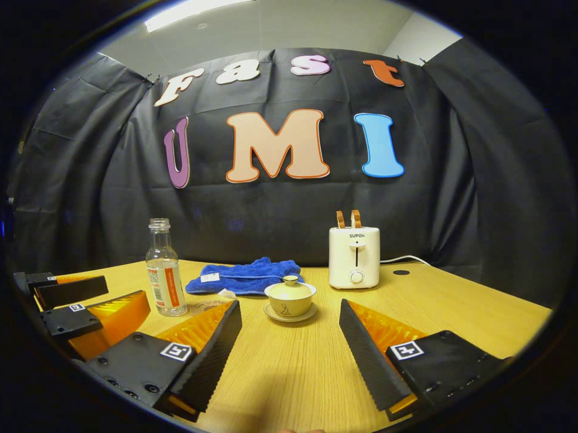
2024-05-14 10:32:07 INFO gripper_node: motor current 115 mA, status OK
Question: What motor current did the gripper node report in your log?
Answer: 115 mA

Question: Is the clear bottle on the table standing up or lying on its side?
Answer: The clear bottle is standing upright.

Question: Not the pixel distance, the real one: how far is the teacup at (290, 298) from the bottle at (165, 270) in inches?
Answer: 8.6

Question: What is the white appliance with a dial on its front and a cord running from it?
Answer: A toaster.

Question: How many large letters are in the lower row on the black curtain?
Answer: There are three letters in the lower row.

Question: Which one is more distant from the lens: point (233, 211) or the bottle at (165, 270)?
Answer: point (233, 211)

